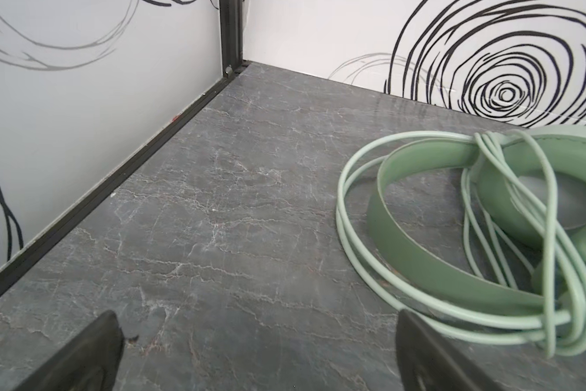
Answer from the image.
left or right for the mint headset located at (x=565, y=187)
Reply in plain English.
Relative to the gripper, the mint headset located at (x=565, y=187) is on the right.
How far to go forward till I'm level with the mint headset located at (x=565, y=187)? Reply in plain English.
The approach depth from the fingertips to the mint headset located at (x=565, y=187) is about 11.5 cm.
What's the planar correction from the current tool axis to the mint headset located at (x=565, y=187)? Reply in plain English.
To center the mint headset located at (x=565, y=187) on the tool axis, the gripper moves 22.4 cm right and 2.5 cm down.
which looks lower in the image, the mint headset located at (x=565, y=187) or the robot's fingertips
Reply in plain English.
In the image, the robot's fingertips appear lower than the mint headset located at (x=565, y=187).
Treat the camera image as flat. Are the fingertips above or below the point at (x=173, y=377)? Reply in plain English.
The fingertips appear above the point at (x=173, y=377) in the camera image.
